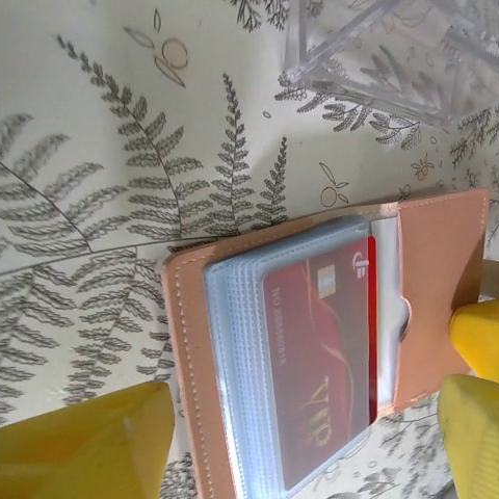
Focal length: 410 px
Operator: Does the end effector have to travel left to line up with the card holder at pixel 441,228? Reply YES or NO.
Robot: NO.
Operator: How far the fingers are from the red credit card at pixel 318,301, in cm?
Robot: 4.8 cm.
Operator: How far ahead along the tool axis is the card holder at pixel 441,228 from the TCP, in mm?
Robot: 100 mm.
